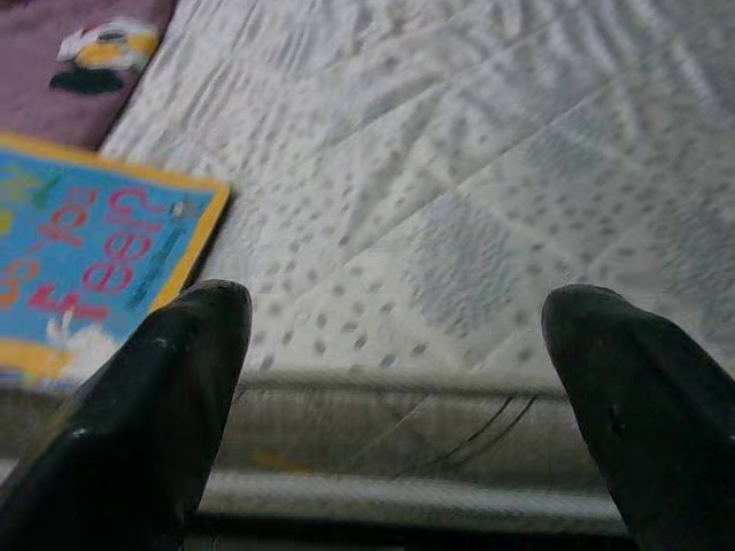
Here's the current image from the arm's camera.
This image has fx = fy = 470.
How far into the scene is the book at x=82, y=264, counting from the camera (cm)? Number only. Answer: 27.7
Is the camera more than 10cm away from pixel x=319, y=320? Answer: yes
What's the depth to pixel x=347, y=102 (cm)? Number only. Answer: 39.1
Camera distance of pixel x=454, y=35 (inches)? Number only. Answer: 17.6
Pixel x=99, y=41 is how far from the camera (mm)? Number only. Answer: 455
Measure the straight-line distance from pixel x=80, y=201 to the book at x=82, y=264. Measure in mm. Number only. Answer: 56
